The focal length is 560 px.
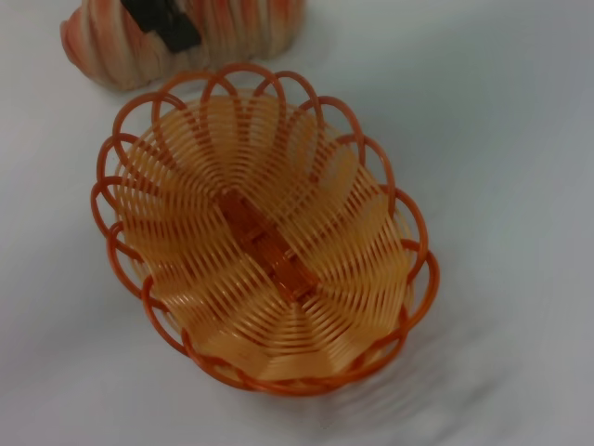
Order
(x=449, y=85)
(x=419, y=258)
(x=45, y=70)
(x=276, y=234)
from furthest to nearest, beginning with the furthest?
(x=45, y=70) > (x=449, y=85) > (x=276, y=234) > (x=419, y=258)

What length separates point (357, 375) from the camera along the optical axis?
0.200 metres

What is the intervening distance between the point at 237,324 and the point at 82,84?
202mm

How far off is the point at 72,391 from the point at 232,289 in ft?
0.272

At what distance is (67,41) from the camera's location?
338mm

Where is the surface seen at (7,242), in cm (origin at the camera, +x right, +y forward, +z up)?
(-15.5, 29.8, -1.0)

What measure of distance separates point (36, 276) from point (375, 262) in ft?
0.559

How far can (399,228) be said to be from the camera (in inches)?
9.58

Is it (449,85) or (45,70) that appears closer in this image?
(449,85)

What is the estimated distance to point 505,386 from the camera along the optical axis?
0.234 metres

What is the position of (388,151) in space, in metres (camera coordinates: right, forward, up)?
(0.046, 0.302, 0.039)

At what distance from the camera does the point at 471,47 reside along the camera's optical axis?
335mm

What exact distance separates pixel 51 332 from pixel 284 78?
18.9 centimetres

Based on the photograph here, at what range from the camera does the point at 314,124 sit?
27.6cm

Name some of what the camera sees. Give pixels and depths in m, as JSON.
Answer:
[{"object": "basket", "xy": [265, 232], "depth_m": 0.276}]

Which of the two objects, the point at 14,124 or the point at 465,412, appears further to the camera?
the point at 14,124

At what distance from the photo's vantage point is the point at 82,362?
10.19 inches

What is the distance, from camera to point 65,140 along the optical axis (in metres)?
0.332
